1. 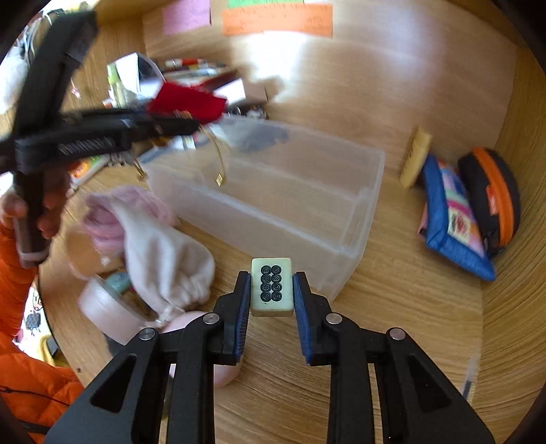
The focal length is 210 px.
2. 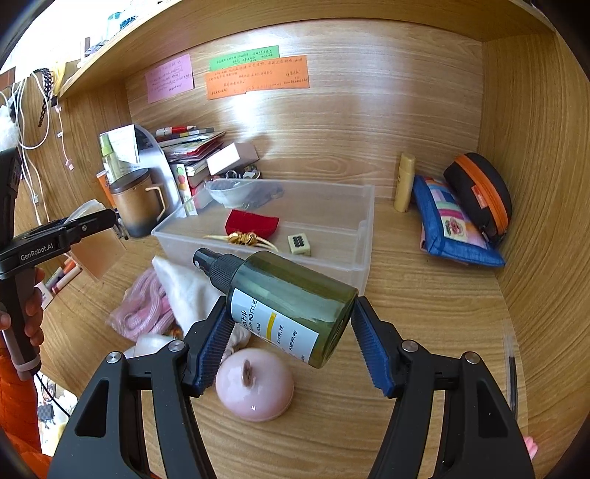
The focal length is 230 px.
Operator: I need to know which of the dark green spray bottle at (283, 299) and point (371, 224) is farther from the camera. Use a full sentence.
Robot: Of the two, the dark green spray bottle at (283, 299) and point (371, 224), the farther is point (371, 224).
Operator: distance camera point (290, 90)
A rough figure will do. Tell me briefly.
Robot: The z-distance from the camera to point (290, 90) is 13 inches.
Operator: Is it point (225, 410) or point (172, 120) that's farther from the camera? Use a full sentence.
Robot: Of point (225, 410) and point (172, 120), the one farther from the camera is point (172, 120).
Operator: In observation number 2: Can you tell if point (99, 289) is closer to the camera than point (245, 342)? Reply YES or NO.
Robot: NO
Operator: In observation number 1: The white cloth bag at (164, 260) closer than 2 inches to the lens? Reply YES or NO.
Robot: NO
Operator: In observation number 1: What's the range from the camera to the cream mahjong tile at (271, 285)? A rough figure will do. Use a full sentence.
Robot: The estimated depth of the cream mahjong tile at (271, 285) from the camera is 5 inches.
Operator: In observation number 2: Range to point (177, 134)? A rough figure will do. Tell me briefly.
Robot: In camera coordinates, point (177, 134) has a depth of 15 inches.
